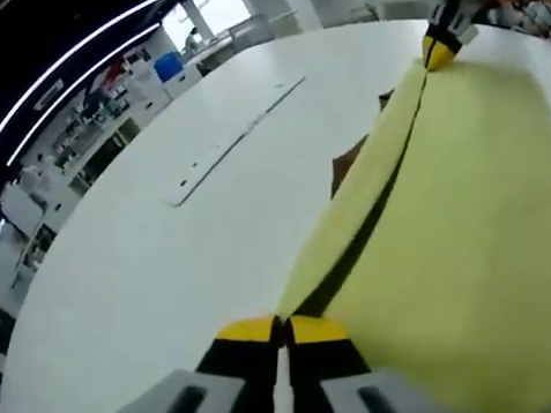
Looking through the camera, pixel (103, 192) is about twenty-one inches away.
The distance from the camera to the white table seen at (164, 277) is eight inches.
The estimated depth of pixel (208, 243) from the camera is eight inches.
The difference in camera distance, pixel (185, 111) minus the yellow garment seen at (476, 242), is nineteen inches.
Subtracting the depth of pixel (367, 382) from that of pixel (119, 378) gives four inches.
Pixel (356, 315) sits four inches from the camera.
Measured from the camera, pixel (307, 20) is one hundred twenty-three inches away.
